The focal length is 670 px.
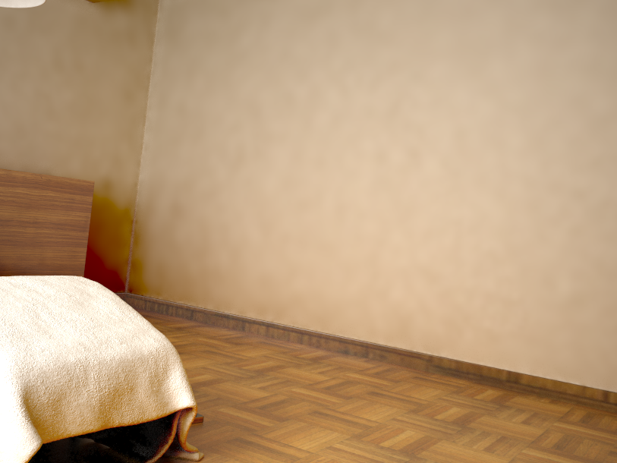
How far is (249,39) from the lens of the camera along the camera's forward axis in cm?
467

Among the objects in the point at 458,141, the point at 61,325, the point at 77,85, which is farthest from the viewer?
the point at 77,85

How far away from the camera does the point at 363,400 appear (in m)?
3.08

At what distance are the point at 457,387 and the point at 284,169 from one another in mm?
1779

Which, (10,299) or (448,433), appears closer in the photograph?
(10,299)

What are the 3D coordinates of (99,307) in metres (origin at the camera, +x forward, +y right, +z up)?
(2.04, -0.63, -0.23)

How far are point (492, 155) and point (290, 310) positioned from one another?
161 centimetres

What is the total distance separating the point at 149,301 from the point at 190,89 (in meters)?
1.61

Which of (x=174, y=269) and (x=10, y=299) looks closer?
(x=10, y=299)

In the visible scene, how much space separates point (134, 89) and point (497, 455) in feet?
12.3

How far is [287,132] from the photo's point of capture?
4.46 meters

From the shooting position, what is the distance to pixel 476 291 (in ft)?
12.3

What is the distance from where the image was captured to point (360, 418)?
9.13 feet

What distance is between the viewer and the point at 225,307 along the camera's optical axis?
15.3 ft

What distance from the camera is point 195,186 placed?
4.86 metres

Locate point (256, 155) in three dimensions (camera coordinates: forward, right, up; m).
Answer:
(4.59, -0.36, 0.52)

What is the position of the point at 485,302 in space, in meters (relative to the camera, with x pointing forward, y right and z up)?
(3.71, 0.97, -0.38)

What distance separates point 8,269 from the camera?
3.83 meters

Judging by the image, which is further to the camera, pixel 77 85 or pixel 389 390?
pixel 77 85

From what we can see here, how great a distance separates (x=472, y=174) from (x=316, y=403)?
5.30ft

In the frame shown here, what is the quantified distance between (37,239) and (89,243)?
876 millimetres

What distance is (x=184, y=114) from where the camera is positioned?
496cm

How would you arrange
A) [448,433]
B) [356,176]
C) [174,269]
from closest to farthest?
[448,433], [356,176], [174,269]
